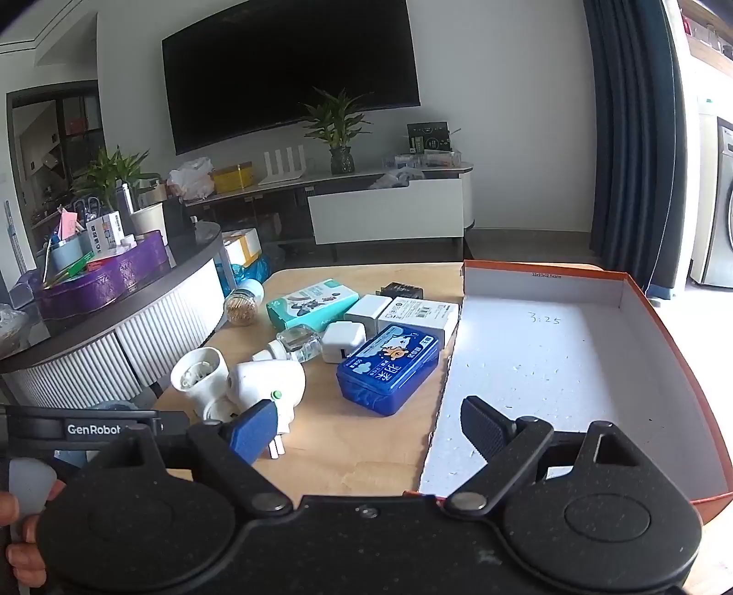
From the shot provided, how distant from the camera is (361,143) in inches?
60.08

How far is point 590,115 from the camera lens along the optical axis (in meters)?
1.179

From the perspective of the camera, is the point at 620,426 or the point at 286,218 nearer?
the point at 620,426

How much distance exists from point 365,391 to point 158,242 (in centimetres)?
54.3

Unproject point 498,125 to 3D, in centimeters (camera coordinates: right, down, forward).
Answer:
(62.3, -94.5, 135.4)

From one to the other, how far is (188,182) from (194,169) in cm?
9.0

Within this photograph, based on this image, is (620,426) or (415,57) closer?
(620,426)

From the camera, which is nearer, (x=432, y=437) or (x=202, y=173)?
(x=432, y=437)

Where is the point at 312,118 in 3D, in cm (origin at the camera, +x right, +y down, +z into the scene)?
(-25.9, -94.0, 136.2)

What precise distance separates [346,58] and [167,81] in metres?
1.083

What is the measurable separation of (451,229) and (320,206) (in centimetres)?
51.8

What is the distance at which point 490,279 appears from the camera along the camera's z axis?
41.0 cm

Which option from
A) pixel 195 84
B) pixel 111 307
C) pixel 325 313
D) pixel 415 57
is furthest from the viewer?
pixel 195 84

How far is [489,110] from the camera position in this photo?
52.11 inches

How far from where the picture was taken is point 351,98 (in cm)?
136.6

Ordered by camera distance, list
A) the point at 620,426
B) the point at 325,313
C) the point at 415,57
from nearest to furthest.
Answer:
1. the point at 620,426
2. the point at 325,313
3. the point at 415,57

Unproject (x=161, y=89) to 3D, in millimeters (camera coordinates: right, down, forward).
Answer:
(-1267, -1423, 1433)

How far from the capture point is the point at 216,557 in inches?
1.57

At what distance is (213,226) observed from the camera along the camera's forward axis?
78.8 cm

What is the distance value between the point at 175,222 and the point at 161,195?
3.454 ft

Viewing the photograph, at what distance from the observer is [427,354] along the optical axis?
29.1cm

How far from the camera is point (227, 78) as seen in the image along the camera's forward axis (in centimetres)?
135.4

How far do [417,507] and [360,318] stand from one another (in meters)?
0.322
